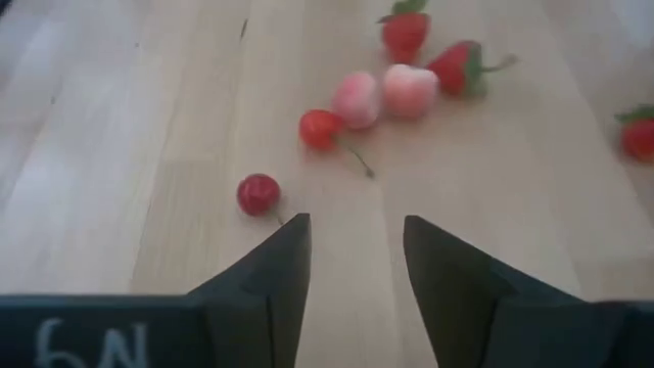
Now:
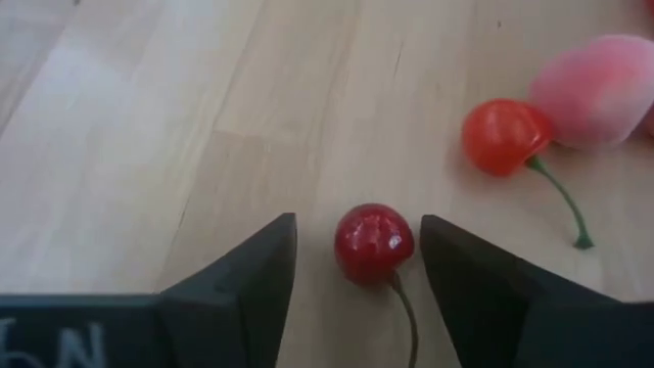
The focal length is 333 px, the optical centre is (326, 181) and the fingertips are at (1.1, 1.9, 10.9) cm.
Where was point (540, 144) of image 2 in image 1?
[336, 130]
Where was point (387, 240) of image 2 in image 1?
[264, 189]
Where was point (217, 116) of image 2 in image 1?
[162, 150]
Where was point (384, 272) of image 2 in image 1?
[264, 206]
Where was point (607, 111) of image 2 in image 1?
[355, 108]
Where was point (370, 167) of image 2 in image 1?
[256, 160]
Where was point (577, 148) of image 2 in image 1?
[356, 129]
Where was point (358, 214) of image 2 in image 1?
[247, 179]
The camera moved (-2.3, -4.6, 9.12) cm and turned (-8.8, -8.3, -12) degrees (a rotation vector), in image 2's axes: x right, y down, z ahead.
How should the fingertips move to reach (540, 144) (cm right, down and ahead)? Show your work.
Same point in image 1: (336, 130)
Lens distortion: small
Corrected for the turn = (336, 130) rotated by (8.8, 8.3, 12) degrees = (402, 83)
Parallax in x = 402 - 540 = -138 px
Pixels from centre = 402 - 326 = 76 px
Depth = (focal length * move right - pixels from centre * move ahead) / parallax = (333 * (-2.3) - 76 * 9.12) / (-138) = (-765.9 - 693.12) / (-138) = -1459.02 / (-138) = 10.6 cm
Right of the camera = (x - centre x) * depth / focal length = (540 - 326) * 10.6 / 333 = 6.8 cm
Down from the camera = (y - centre y) * depth / focal length = (144 - 181) * 10.6 / 333 = -1.2 cm
From the fingertips = (right, down, depth) - fingertips = (6.8, -1.2, 10.6) - (1.1, 1.9, 10.9) = (5.7, -3.1, -0.3) cm
Between the fingers? no
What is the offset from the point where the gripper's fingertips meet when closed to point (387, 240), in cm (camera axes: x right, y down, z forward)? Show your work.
Same point in image 1: (264, 189)
Lens distortion: small
Corrected for the turn = (264, 189) rotated by (8.8, 8.3, 12) degrees = (317, 130)
Parallax in y = 130 - 240 = -110 px
Pixels from centre = 130 - 181 = -51 px
Depth = (focal length * move down - pixels from centre * move ahead) / parallax = (333 * (-4.6) - (-51) * 9.12) / (-110) = (-1531.8 - (-465.12)) / (-110) = -1066.68 / (-110) = 9.7 cm
Right of the camera = (x - centre x) * depth / focal length = (387 - 326) * 9.7 / 333 = 1.8 cm
Down from the camera = (y - centre y) * depth / focal length = (240 - 181) * 9.7 / 333 = 1.7 cm
From the fingertips = (right, down, depth) - fingertips = (1.8, 1.7, 9.7) - (1.1, 1.9, 10.9) = (0.7, -0.2, -1.2) cm
Between the fingers? yes
